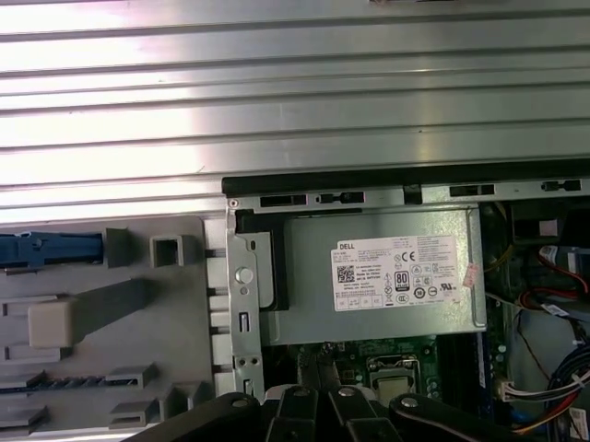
Q: depth check: pixel 340,357 vs pixel 341,191, which is farther
a. pixel 340,357
b. pixel 341,191
A: a.
Q: Quick one: depth of pixel 584,112?
a. 82.1 cm
b. 119.9 cm
c. 56.2 cm
d. 38.5 cm
A: d.
Q: From pixel 340,357, how far is pixel 535,354?
a. 39.4 cm
b. 9.8 cm
c. 19.6 cm
A: c.
Q: So how far away from us is pixel 87,63 in this picture?
a. 276.2 cm
b. 38.0 cm
c. 142.7 cm
d. 73.7 cm
A: b.
Q: Please verify whether the lens is less than 30 cm from pixel 257,86.
a. Yes
b. No
A: b.
Q: Camera-to-pixel 513,390 range?
a. 9.8 cm
b. 61.9 cm
c. 33.5 cm
d. 18.2 cm
A: c.
